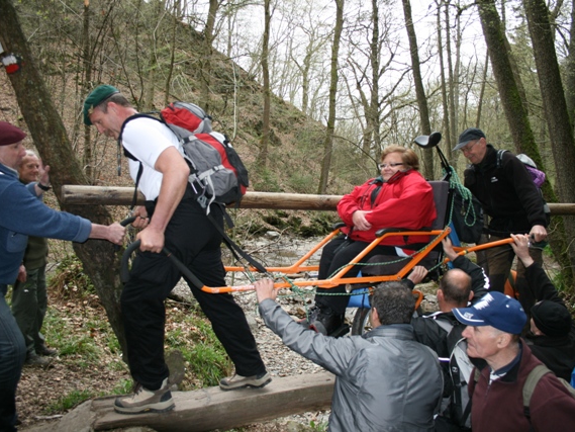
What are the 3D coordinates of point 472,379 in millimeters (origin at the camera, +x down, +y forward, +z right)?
(922, 2704, 1042)

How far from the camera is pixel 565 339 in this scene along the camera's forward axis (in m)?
3.35

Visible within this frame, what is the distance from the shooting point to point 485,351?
2450 millimetres

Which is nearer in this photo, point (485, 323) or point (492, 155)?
point (485, 323)

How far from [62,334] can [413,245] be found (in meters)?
3.62

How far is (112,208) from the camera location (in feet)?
29.8

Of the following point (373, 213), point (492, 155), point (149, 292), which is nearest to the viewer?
point (149, 292)

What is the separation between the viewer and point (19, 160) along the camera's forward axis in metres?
3.09

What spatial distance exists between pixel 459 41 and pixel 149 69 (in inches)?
603

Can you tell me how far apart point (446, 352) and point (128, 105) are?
2534 millimetres

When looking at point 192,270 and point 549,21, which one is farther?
point 549,21

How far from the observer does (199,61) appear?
9838 mm

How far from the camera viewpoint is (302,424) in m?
4.28

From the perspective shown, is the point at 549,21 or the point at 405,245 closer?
the point at 405,245

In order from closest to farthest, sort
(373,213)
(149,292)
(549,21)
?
(149,292)
(373,213)
(549,21)

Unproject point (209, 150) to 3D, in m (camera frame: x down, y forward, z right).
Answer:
(-0.39, 2.88, -0.47)

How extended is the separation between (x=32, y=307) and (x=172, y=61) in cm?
485

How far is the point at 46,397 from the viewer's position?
381 cm

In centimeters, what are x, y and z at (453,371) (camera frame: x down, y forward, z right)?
(94, 291, 100)

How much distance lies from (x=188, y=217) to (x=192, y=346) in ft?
9.07

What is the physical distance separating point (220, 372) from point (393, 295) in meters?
2.77

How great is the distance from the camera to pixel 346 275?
3.81 metres

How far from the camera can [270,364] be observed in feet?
18.9
